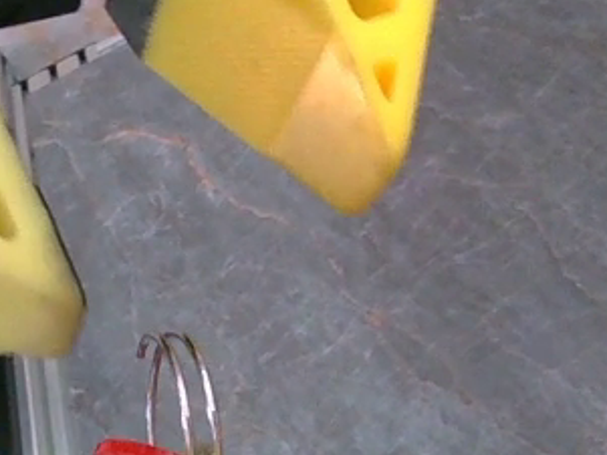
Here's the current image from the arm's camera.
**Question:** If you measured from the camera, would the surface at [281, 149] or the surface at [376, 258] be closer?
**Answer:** Going with the surface at [281, 149].

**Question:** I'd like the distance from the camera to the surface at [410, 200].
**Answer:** 18.6 inches.

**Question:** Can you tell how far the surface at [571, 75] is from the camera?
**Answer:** 19.2 inches or so.

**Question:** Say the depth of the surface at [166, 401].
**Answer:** Its depth is about 17.4 inches.

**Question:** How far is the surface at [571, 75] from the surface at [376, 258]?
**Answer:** 6.3 inches or so.

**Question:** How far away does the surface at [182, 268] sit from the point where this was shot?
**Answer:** I'd estimate 19.4 inches.

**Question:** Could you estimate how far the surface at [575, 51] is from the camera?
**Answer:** Roughly 19.6 inches.

